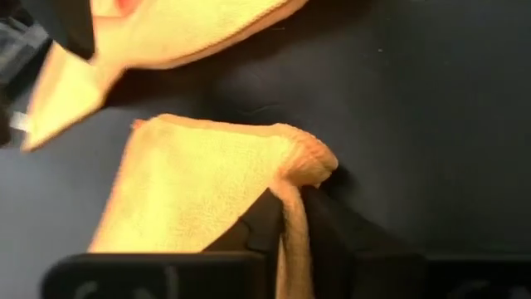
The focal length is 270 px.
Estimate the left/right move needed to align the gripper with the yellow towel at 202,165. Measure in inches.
left by 1.8

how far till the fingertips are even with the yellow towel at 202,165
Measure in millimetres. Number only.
39

